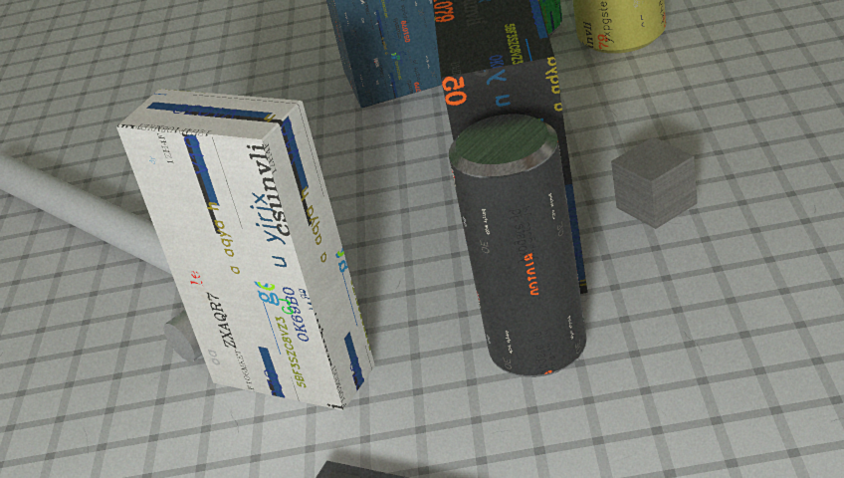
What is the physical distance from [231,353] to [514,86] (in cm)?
20.9

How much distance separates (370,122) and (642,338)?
1.046ft

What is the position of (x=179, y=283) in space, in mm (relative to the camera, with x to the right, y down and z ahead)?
(-128, 23, 662)

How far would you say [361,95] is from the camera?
0.93 metres

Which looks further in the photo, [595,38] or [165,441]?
[595,38]

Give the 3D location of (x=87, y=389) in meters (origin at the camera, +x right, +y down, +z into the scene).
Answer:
(-0.193, 0.087, 0.722)

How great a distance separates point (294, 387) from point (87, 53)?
1.794 ft

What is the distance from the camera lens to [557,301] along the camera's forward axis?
2.069ft

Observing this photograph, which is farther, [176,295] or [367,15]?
[367,15]

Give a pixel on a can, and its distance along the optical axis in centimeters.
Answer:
(520, 243), 60.5 centimeters

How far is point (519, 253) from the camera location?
60.8cm

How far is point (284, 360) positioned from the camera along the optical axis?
0.66 metres

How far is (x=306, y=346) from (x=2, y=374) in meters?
0.22

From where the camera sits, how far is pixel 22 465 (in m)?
0.68

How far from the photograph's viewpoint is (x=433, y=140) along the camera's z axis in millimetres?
875

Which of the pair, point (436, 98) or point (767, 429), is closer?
point (767, 429)

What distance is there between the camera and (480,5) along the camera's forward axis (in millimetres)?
686

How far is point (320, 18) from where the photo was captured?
107.5cm
